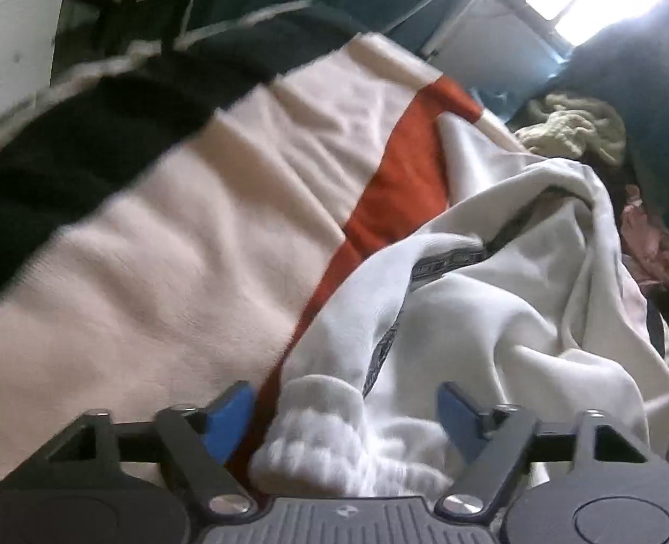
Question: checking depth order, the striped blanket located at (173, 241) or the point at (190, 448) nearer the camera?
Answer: point at (190, 448)

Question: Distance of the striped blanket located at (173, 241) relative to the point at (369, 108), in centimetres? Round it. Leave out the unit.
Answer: 29

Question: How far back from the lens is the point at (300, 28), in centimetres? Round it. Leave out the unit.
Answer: 43

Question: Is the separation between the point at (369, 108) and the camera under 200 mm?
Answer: No

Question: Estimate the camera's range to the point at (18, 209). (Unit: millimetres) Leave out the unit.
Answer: 147

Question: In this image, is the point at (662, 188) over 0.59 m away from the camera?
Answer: Yes

